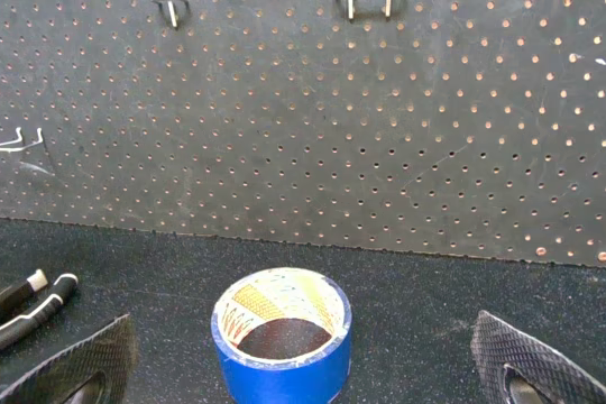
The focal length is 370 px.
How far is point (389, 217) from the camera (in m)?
0.359
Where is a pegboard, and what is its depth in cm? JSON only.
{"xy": [444, 128], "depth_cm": 31.5}
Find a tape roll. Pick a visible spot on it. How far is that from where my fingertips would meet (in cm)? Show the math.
Where the fingertips would meet: pixel (305, 318), depth: about 9.9 cm
Tape roll: pixel (282, 310), depth: about 29.8 cm
Forward = object depth - fingertip depth = 29.8 - 9.9 = 19.9 cm
Right of the fingertips: about -1.8 cm
Down from the fingertips: about 5.4 cm
Straight-line distance = sqrt(forward^2 + right^2 + down^2) = sqrt(19.9^2 + (-1.8)^2 + 5.4^2) = 20.7 cm
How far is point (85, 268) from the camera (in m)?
0.371
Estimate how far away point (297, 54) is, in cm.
31.4
